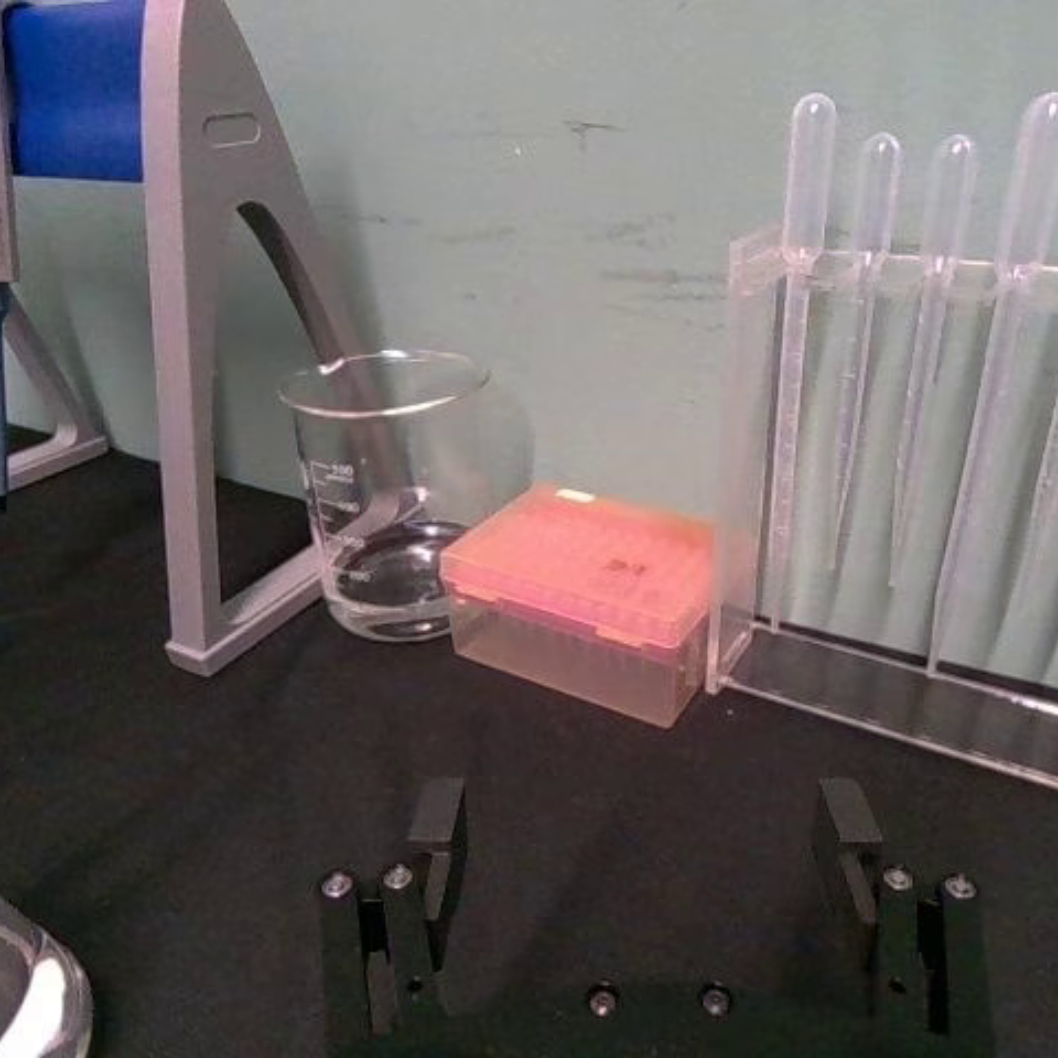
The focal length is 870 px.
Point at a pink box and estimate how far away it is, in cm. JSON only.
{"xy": [578, 589], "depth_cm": 35.2}
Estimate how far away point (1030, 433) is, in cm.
32.4
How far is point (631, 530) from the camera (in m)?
0.393
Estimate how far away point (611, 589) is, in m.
0.352
